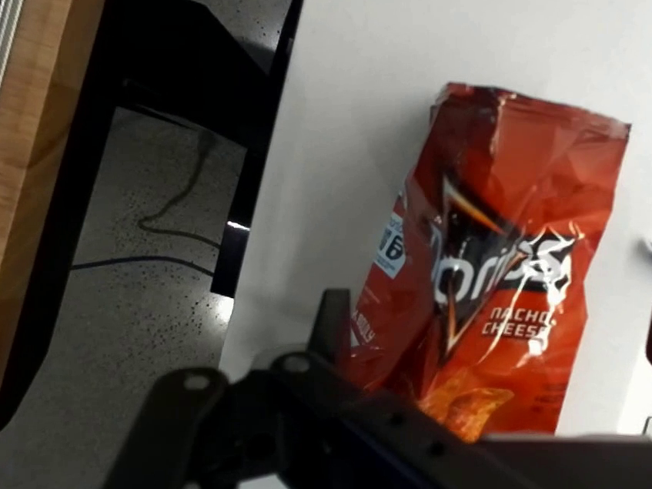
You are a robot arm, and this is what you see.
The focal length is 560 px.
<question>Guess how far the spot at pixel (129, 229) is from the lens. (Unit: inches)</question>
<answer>48 in</answer>
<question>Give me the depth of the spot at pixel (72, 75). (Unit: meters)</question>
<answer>0.34 m</answer>
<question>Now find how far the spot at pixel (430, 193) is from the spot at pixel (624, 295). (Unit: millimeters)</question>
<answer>128 mm</answer>
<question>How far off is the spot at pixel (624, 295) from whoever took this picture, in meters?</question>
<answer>0.25 m</answer>
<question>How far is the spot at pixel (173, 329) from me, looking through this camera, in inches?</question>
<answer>48 in</answer>
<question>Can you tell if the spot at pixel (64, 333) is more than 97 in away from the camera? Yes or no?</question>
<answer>no</answer>
